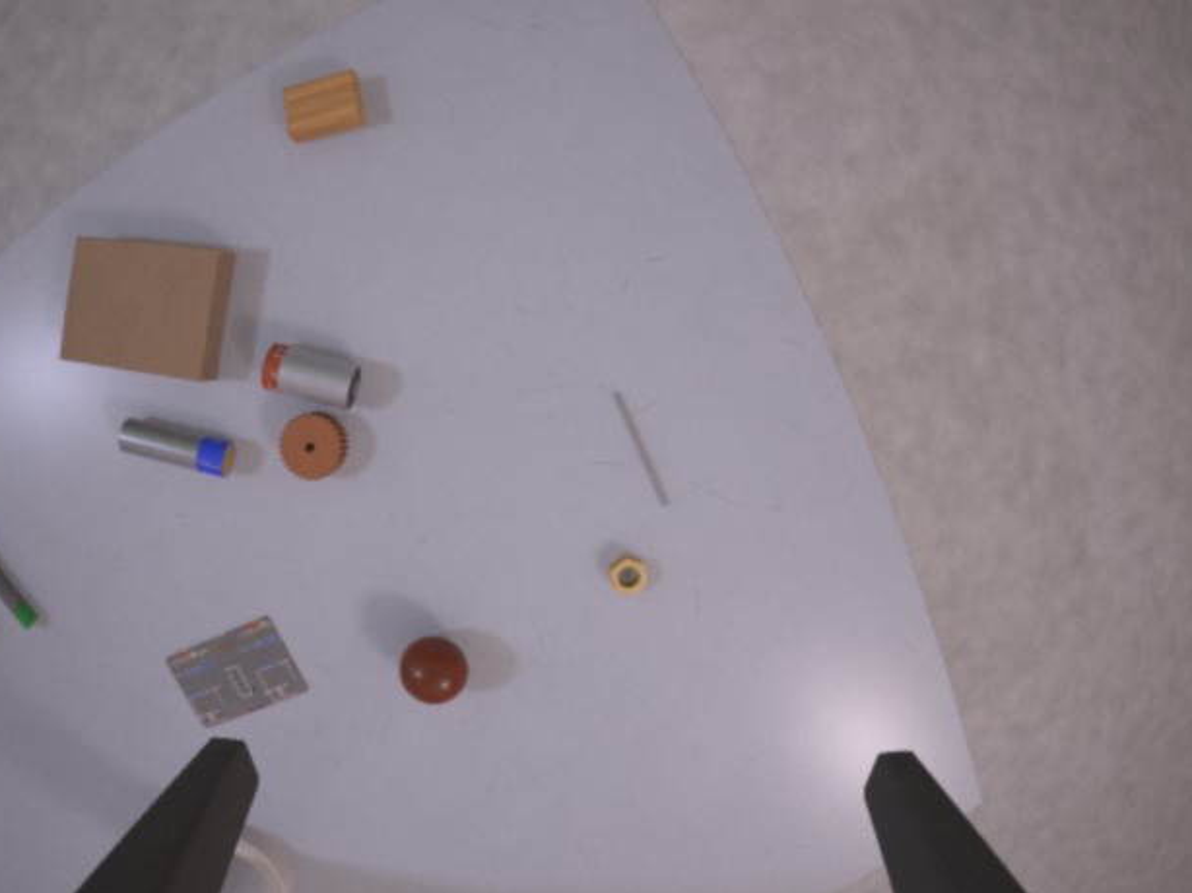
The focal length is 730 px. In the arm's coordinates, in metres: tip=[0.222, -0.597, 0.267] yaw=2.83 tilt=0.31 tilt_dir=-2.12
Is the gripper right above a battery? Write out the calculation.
Battery: at (311, 377)
Where the gripper would land: (531, 478)
Error right in the image ≈ -0.117 m
Error up in the image ≈ 0.056 m
Image right, in the arm's axes = (cos(yaw), sin(yaw)) = (cos(2.83), sin(2.83)) = (-0.952, 0.307)
Image up, in the arm's axes = (-sin(yaw), cos(yaw)) = (-0.307, -0.952)
Move = error right · image right + error up · image up = -0.117 · (-0.952, 0.307) + 0.056 · (-0.307, -0.952) = (0.094, -0.089) m
Goal = tip + move = (0.222, -0.597) + (0.094, -0.089) = (0.316, -0.686) m
Length of the move = √(0.094² + (-0.089)²) = 0.129 m
Lined up (within 0.02 m)? 0.129 ≥ 0.02, so no
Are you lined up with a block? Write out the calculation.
Block: at (323, 105)
Where the gripper would land: (531, 478)
Error right in the image ≈ -0.119 m
Error up in the image ≈ 0.206 m
Image right, in the arm's axes = (cos(yaw), sin(yaw)) = (cos(2.83), sin(2.83)) = (-0.952, 0.307)
Image up, in the arm's axes = (-sin(yaw), cos(yaw)) = (-0.307, -0.952)
Move = error right · image right + error up · image up = -0.119 · (-0.952, 0.307) + 0.206 · (-0.307, -0.952) = (0.050, -0.233) m
Goal = tip + move = (0.222, -0.597) + (0.050, -0.233) = (0.272, -0.830) m
Length of the move = √(0.050² + (-0.233)²) = 0.238 m
Lined up (within 0.02 m)? 0.238 ≥ 0.02, so no
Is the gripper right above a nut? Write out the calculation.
Nut: at (631, 585)
Where the gripper would land: (531, 478)
Error right in the image ≈ 0.057 m
Error up in the image ≈ -0.060 m
Image right, in the arm's axes = (cos(yaw), sin(yaw)) = (cos(2.83), sin(2.83)) = (-0.952, 0.307)
Image up, in the arm's axes = (-sin(yaw), cos(yaw)) = (-0.307, -0.952)
Move = error right · image right + error up · image up = 0.057 · (-0.952, 0.307) + (-0.060) · (-0.307, -0.952) = (-0.036, 0.075) m
Goal = tip + move = (0.222, -0.597) + (-0.036, 0.075) = (0.186, -0.522) m
Length of the move = √((-0.036)² + 0.075²) = 0.083 m
Lined up (within 0.02 m)? 0.083 ≥ 0.02, so no
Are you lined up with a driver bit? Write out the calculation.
Driver bit: at (639, 449)
Where the gripper would land: (531, 478)
Error right in the image ≈ 0.060 m
Error up in the image ≈ 0.017 m
Image right, in the arm's axes = (cos(yaw), sin(yaw)) = (cos(2.83), sin(2.83)) = (-0.952, 0.307)
Image up, in the arm's axes = (-sin(yaw), cos(yaw)) = (-0.307, -0.952)
Move = error right · image right + error up · image up = 0.060 · (-0.952, 0.307) + 0.017 · (-0.307, -0.952) = (-0.062, 0.002) m
Goal = tip + move = (0.222, -0.597) + (-0.062, 0.002) = (0.160, -0.595) m
Length of the move = √((-0.062)² + 0.002²) = 0.062 m
Lined up (within 0.02 m)? 0.062 ≥ 0.02, so no
